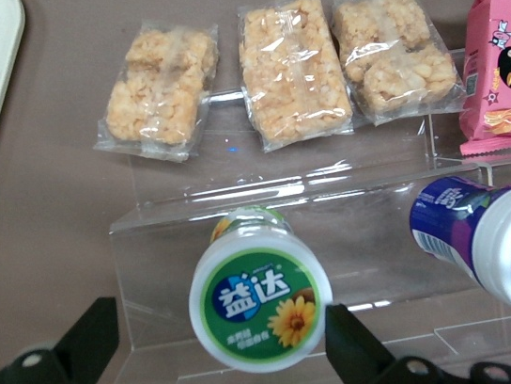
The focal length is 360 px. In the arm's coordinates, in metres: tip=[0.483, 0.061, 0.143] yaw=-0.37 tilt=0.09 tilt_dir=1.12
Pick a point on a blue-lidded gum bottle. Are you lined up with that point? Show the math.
Blue-lidded gum bottle: at (493, 231)
Where the gripper would land: (226, 300)
Offset right in the picture ≈ 0.108 m
Offset up in the picture ≈ 0.029 m
Picture right, in the arm's axes = (cos(yaw), sin(yaw)) = (cos(-0.37), sin(-0.37)) = (0.932, -0.362)
Picture up, in the arm's axes = (-sin(yaw), cos(yaw)) = (0.362, 0.932)
Move = offset right × picture right + offset up × picture up = 0.108 × (0.932, -0.362) + 0.029 × (0.362, 0.932) = (0.111, -0.012) m
New position = tip + move = (0.483, 0.061) + (0.111, -0.012) = (0.594, 0.049) m
Length of the move = √(0.111² + (-0.012)²) = 0.112 m
Lined up (within 0.02 m)? 0.112 ≥ 0.02, so no
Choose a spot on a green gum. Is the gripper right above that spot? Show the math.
Green gum: at (260, 299)
Where the gripper would land: (226, 300)
Offset right in the picture ≈ 0.014 m
Offset up in the picture ≈ 0.005 m
Picture right, in the arm's axes = (cos(yaw), sin(yaw)) = (cos(-0.37), sin(-0.37)) = (0.932, -0.362)
Picture up, in the arm's axes = (-sin(yaw), cos(yaw)) = (0.362, 0.932)
Move = offset right × picture right + offset up × picture up = 0.014 × (0.932, -0.362) + 0.005 × (0.362, 0.932) = (0.015, 0.000) m
New position = tip + move = (0.483, 0.061) + (0.015, 0.000) = (0.498, 0.061) m
Length of the move = √(0.015² + 0.000²) = 0.015 m
Lined up (within 0.02 m)? 0.015 < 0.02, so yes
